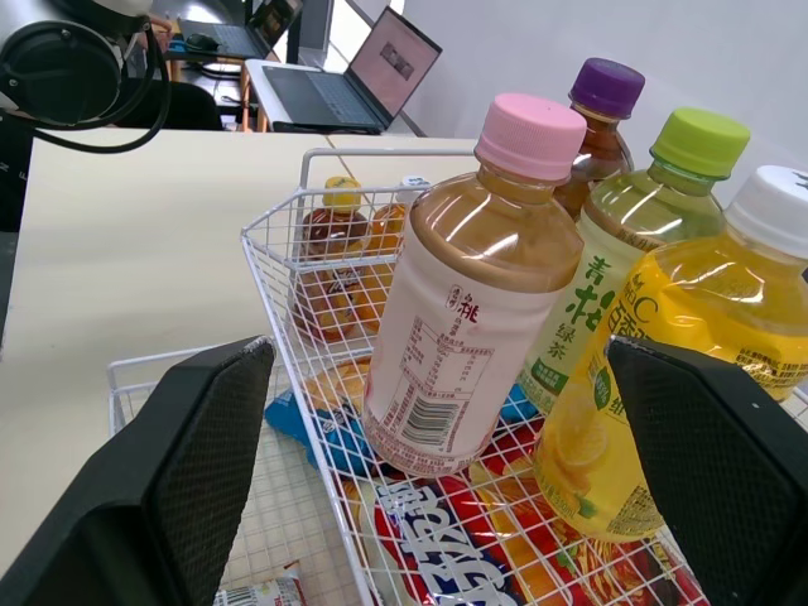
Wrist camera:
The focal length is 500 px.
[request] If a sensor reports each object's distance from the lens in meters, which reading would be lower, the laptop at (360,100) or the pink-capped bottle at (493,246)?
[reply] The pink-capped bottle.
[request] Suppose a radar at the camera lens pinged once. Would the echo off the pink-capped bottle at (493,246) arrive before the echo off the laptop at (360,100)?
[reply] Yes.
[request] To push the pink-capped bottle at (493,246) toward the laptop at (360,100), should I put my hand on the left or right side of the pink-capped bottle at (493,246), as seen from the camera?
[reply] Right.
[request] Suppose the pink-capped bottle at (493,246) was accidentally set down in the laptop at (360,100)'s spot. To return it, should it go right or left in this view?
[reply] Right.
